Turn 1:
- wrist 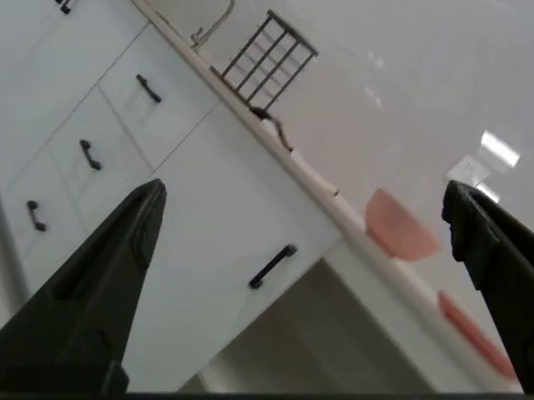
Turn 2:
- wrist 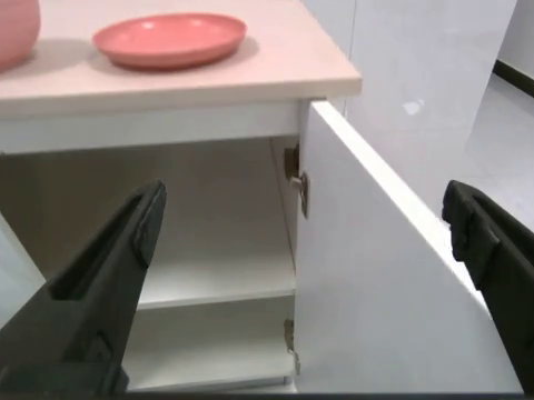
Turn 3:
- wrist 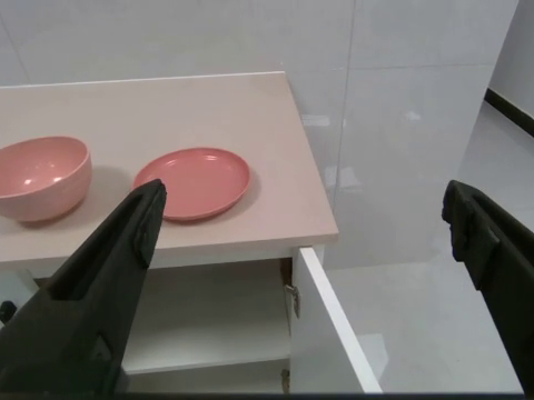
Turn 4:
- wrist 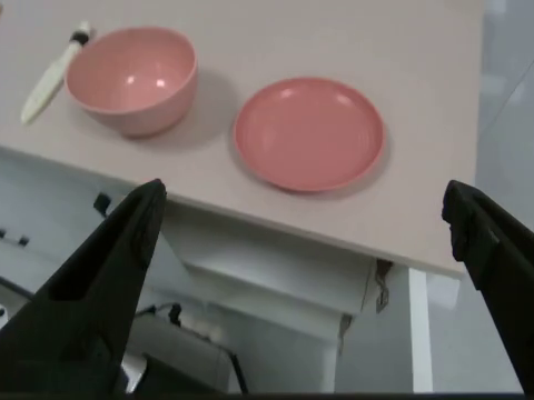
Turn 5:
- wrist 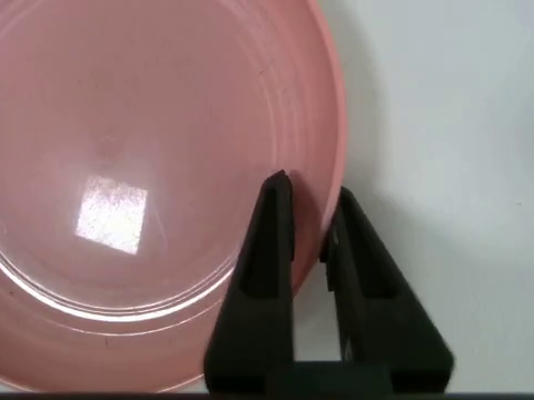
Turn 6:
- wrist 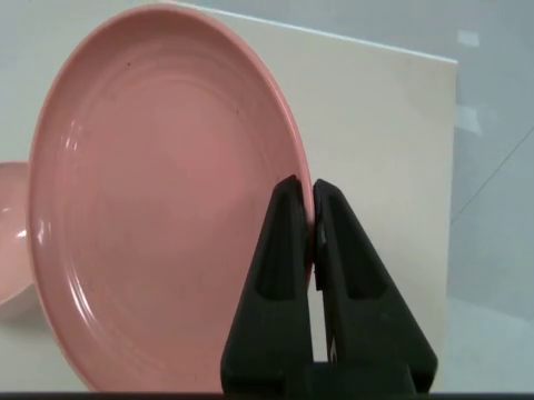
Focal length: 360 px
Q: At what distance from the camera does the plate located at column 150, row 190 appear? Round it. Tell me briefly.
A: About 0.17 m from the camera.
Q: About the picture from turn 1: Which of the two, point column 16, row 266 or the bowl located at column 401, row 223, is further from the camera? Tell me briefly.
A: Point column 16, row 266 is more distant.
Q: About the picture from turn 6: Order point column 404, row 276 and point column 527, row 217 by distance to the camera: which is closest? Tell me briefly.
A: Point column 404, row 276 is in front.
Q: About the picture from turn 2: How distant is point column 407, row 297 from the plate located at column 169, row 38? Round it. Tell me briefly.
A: That's roughly 0.41 m.
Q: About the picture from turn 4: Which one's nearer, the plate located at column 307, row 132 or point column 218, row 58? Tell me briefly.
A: The plate located at column 307, row 132 is closest.
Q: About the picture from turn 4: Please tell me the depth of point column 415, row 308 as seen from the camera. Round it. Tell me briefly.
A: 0.35 m from the camera.
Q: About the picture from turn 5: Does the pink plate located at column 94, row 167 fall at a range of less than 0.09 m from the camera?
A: No.
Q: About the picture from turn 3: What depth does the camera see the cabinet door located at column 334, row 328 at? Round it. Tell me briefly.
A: I'd say 0.40 m.
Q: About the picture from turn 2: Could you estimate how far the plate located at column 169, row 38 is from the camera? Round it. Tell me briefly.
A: I'd estimate 0.45 m.
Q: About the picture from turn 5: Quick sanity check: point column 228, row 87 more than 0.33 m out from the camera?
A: No.
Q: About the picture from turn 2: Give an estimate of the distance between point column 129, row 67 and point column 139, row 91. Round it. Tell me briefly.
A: About 0.07 m, straight-line.
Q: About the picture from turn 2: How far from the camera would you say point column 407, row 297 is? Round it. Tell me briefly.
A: Depth: 0.25 m.
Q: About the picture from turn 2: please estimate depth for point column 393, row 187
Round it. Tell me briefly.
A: 0.26 m from the camera.
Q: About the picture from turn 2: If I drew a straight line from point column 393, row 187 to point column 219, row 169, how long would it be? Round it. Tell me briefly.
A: I'd say 0.60 m.
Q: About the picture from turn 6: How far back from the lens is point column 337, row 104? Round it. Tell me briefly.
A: Close to 0.48 m.
